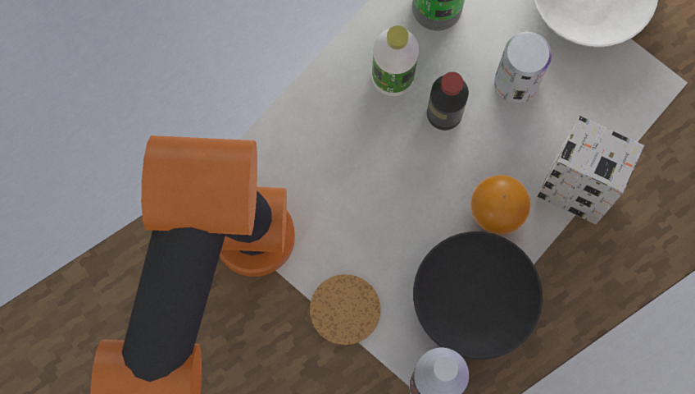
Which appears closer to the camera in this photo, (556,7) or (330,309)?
(330,309)

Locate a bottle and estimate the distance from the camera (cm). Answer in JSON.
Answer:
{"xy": [394, 61], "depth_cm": 170.2}

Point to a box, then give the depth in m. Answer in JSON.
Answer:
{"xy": [590, 170], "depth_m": 1.606}

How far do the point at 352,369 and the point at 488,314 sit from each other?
0.676 ft

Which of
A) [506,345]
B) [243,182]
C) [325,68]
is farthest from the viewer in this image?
[325,68]

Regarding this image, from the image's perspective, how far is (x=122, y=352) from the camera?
46.85 inches

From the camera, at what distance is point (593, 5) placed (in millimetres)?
1852

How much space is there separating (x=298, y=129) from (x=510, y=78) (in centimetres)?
31.6

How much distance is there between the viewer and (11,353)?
172.1cm

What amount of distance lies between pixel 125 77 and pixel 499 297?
135.1 centimetres

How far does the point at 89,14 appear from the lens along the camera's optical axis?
2.844 metres

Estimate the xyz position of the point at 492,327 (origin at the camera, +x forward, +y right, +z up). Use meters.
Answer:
(1.727, 0.204, -0.183)

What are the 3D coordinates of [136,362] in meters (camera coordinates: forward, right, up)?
(1.173, -0.201, -0.157)

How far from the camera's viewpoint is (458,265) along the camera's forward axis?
1.747 meters

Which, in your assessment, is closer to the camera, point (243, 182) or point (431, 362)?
point (243, 182)

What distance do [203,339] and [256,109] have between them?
1132 mm

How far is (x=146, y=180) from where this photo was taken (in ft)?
3.564

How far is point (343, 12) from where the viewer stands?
9.345ft

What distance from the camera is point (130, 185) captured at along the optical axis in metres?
2.741
